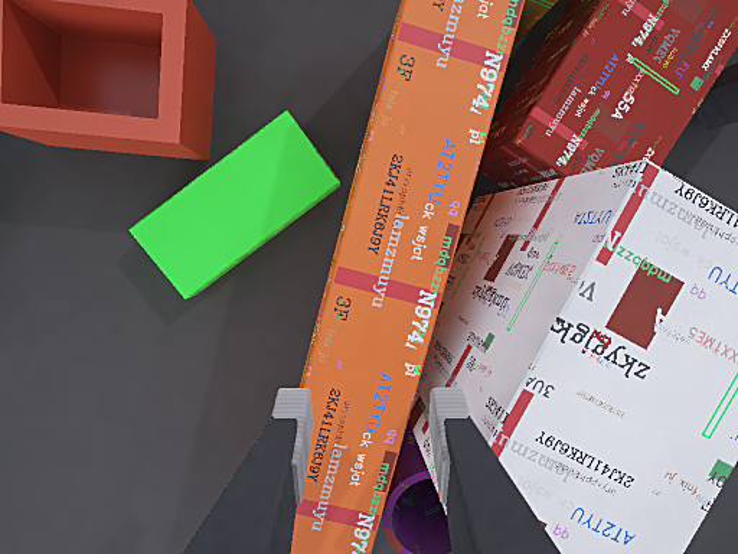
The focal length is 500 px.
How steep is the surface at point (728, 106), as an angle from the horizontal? 90°
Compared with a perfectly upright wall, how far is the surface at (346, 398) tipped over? 90°
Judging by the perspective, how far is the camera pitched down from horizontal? 83°
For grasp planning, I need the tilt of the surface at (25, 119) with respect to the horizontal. 0°
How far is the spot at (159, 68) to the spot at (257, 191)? 3 inches
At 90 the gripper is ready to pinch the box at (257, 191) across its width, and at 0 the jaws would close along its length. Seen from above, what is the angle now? 37°
